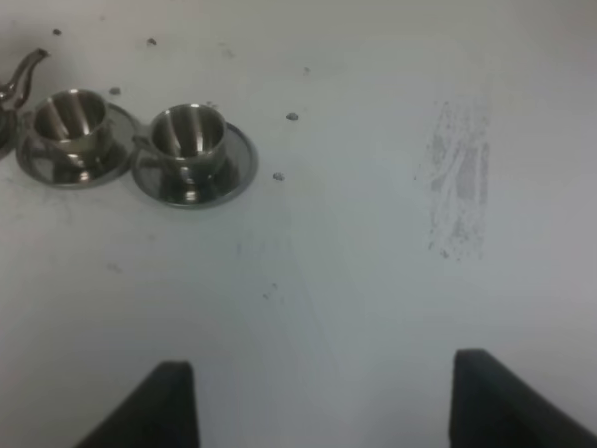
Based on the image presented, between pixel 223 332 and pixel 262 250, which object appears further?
pixel 262 250

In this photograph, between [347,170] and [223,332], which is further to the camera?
[347,170]

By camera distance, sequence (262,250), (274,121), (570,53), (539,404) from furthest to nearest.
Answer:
(570,53), (274,121), (262,250), (539,404)

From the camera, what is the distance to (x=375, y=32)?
1.945ft

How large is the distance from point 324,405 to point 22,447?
0.962ft

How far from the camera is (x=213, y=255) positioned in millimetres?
431

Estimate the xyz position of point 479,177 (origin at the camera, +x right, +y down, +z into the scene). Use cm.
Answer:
(14.1, -3.6, 47.8)

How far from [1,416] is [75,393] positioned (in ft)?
0.99

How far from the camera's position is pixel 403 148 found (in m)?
0.50

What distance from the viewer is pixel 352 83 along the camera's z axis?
54.6cm

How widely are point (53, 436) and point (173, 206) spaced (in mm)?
375

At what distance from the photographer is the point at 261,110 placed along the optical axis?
52.4 centimetres

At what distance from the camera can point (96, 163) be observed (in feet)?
1.53

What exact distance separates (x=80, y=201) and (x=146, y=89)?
132mm

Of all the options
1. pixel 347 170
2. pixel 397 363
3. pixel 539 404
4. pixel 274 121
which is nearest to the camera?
pixel 539 404

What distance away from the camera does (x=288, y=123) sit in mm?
515

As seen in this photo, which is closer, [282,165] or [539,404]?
[539,404]

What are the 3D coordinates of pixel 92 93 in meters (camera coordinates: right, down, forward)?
(-0.157, -0.100, 0.470)

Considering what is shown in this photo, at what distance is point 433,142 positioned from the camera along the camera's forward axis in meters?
0.50

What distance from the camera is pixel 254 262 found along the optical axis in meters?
0.43

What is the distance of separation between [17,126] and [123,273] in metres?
0.17

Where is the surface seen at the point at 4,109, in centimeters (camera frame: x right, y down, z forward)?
(-24.3, -9.5, 51.0)

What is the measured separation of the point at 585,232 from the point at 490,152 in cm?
9.7
